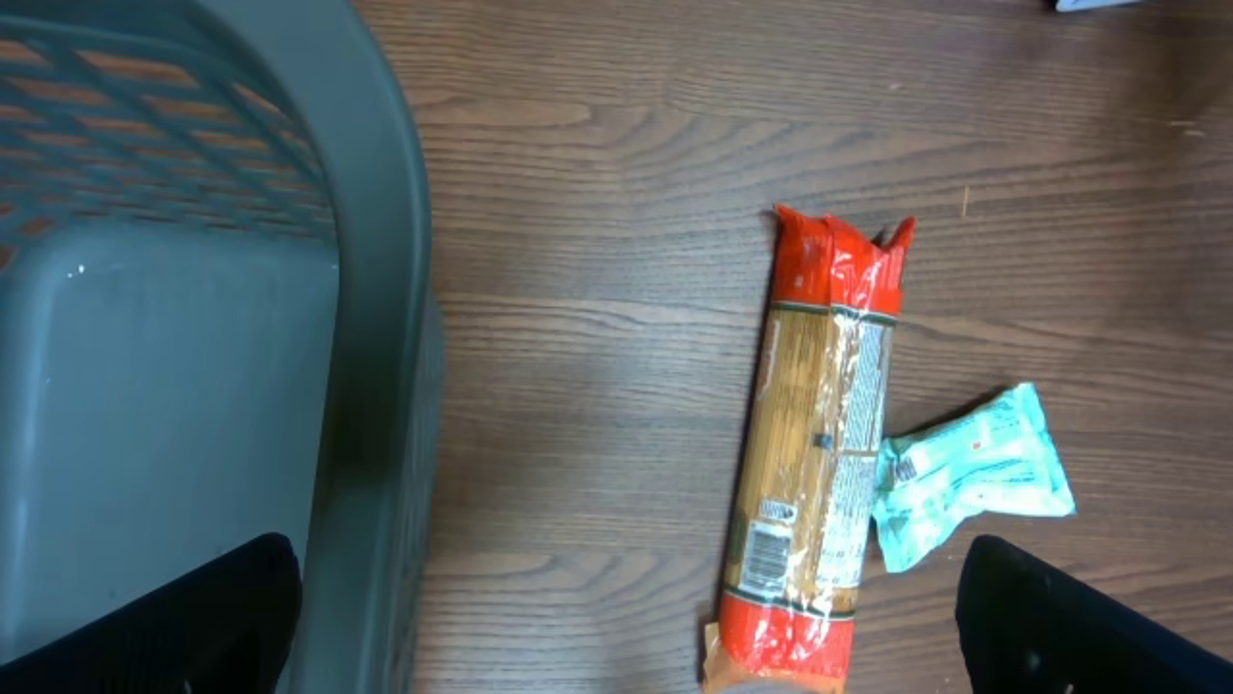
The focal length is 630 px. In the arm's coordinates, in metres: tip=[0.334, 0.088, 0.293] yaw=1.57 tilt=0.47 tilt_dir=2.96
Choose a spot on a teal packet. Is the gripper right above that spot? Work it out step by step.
Teal packet: at (977, 465)
Where the gripper would land: (571, 403)
Error right in the picture ≈ 0.252 m
Error up in the picture ≈ -0.036 m
Picture right, in the arm's axes = (cos(yaw), sin(yaw)) = (cos(1.57), sin(1.57)) = (0.001, 1.000)
Picture up, in the arm's axes = (-sin(yaw), cos(yaw)) = (-1.000, 0.001)
Move = error right × picture right + error up × picture up = 0.252 × (0.001, 1.000) + (-0.036) × (-1.000, 0.001) = (0.036, 0.252) m
New position = tip + move = (0.334, 0.088) + (0.036, 0.252) = (0.370, 0.340) m
Distance to move = √(0.036² + 0.252²) = 0.255 m
Lined up (within 0.02 m)? 0.255 ≥ 0.02, so no
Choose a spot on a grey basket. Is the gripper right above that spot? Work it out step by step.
Grey basket: at (224, 365)
Where the gripper would land: (571, 403)
Error right in the picture ≈ -0.203 m
Error up in the picture ≈ 0.022 m
Picture right, in the arm's axes = (cos(yaw), sin(yaw)) = (cos(1.57), sin(1.57)) = (0.001, 1.000)
Picture up, in the arm's axes = (-sin(yaw), cos(yaw)) = (-1.000, 0.001)
Move = error right × picture right + error up × picture up = -0.203 × (0.001, 1.000) + 0.022 × (-1.000, 0.001) = (-0.022, -0.203) m
New position = tip + move = (0.334, 0.088) + (-0.022, -0.203) = (0.312, -0.115) m
Distance to move = √((-0.022)² + (-0.203)²) = 0.204 m
Lined up (within 0.02 m)? 0.204 ≥ 0.02, so no
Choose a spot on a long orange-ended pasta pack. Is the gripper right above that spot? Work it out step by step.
Long orange-ended pasta pack: at (781, 635)
Where the gripper would land: (571, 403)
Error right in the picture ≈ 0.127 m
Error up in the picture ≈ -0.138 m
Picture right, in the arm's axes = (cos(yaw), sin(yaw)) = (cos(1.57), sin(1.57)) = (0.001, 1.000)
Picture up, in the arm's axes = (-sin(yaw), cos(yaw)) = (-1.000, 0.001)
Move = error right × picture right + error up × picture up = 0.127 × (0.001, 1.000) + (-0.138) × (-1.000, 0.001) = (0.138, 0.127) m
New position = tip + move = (0.334, 0.088) + (0.138, 0.127) = (0.472, 0.215) m
Distance to move = √(0.138² + 0.127²) = 0.188 m
Lined up (within 0.02 m)? 0.188 ≥ 0.02, so no
